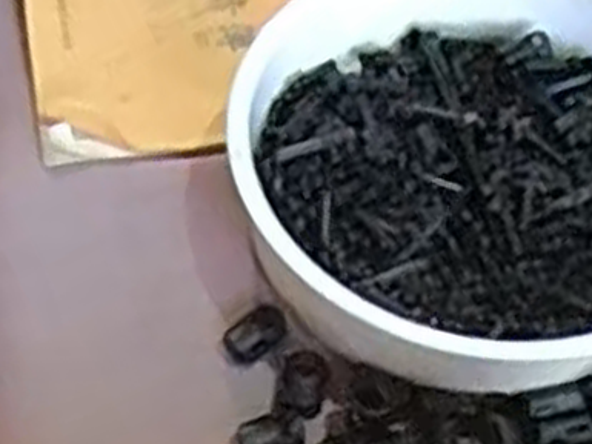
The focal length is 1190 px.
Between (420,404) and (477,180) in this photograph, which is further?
(477,180)

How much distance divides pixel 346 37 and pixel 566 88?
3.16 inches

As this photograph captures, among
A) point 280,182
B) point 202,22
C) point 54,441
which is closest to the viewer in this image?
point 54,441

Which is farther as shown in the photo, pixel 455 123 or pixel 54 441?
pixel 455 123

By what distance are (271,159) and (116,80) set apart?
8.2 centimetres

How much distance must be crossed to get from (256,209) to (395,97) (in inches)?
3.34

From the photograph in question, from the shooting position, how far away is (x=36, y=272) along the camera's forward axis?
0.392 meters

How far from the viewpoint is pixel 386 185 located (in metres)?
0.400

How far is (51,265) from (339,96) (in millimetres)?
116

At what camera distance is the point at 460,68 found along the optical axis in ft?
1.416

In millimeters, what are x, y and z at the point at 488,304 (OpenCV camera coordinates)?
(61, 27, 380)

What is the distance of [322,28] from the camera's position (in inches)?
16.67

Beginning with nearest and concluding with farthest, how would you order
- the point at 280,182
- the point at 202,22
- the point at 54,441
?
1. the point at 54,441
2. the point at 280,182
3. the point at 202,22

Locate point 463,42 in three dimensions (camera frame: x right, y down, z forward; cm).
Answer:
(6.1, -6.5, 44.0)

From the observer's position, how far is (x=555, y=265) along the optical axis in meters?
0.383

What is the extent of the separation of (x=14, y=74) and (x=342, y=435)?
0.194m

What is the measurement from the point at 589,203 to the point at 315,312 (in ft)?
0.323

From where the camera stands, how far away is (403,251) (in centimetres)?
39.1

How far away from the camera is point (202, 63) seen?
45.1 centimetres

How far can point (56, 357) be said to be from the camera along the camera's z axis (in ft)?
1.235

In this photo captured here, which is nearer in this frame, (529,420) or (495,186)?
(529,420)

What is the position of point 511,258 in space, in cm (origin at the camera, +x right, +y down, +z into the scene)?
(6.9, 1.2, 38.6)

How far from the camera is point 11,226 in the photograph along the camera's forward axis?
403 mm
